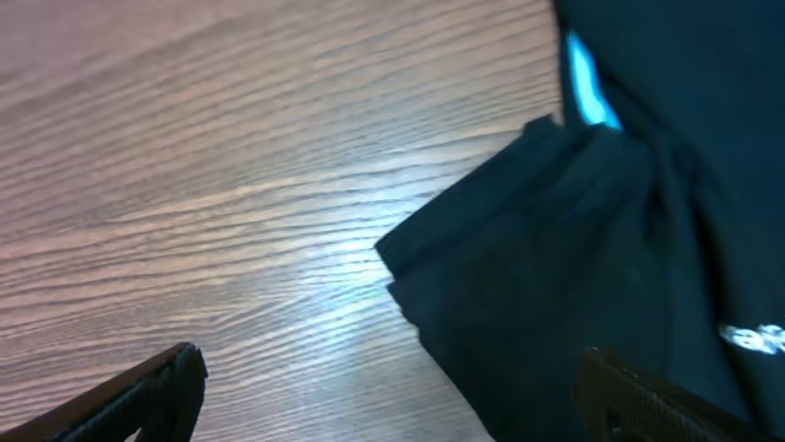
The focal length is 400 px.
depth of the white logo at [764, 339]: 20 centimeters
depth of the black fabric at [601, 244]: 22 centimeters
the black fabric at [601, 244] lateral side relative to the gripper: right
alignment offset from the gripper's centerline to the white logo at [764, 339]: 19 centimeters to the right, 6 centimeters down
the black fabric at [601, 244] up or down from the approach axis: down
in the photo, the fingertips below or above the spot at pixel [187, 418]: above
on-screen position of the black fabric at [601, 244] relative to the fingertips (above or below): above
